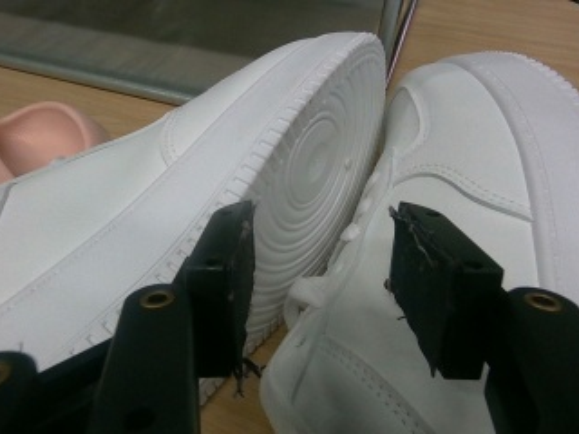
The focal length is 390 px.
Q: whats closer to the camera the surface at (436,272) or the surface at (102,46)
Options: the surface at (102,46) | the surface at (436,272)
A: the surface at (436,272)
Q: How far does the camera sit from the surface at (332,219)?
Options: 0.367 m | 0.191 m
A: 0.191 m
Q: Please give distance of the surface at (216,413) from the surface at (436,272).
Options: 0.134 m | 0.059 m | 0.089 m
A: 0.134 m
